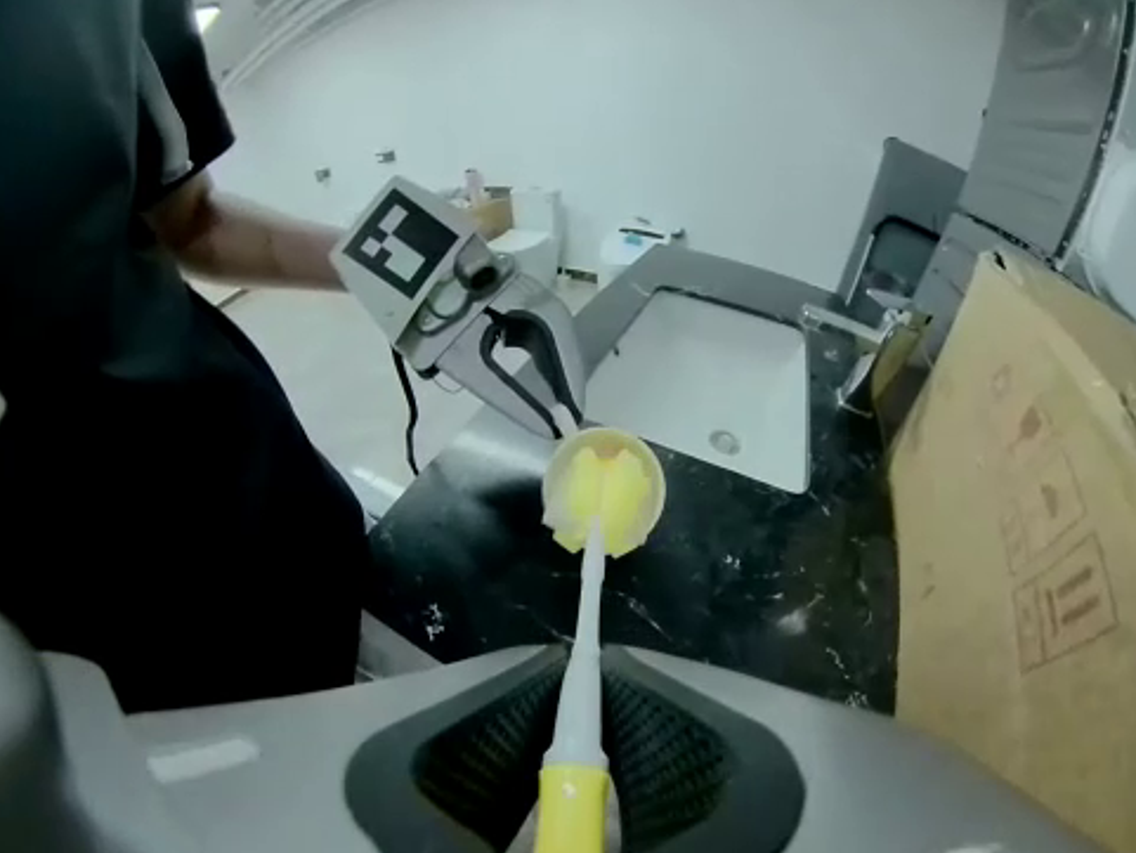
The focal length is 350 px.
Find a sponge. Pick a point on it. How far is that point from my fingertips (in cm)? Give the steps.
Where the fingertips would meet: at (564, 636), depth ~ 10.7 cm
Sponge: at (603, 495), depth ~ 18.1 cm
Forward = object depth - fingertip depth = 18.1 - 10.7 = 7.4 cm
Right of the fingertips ~ 1.6 cm
Down from the fingertips ~ -4.0 cm
Distance = sqrt(forward**2 + right**2 + down**2) = sqrt(7.4**2 + 1.6**2 + (-4.0)**2) = 8.6 cm
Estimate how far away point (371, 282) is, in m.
0.175
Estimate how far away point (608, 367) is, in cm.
49.2
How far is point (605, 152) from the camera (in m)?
1.886
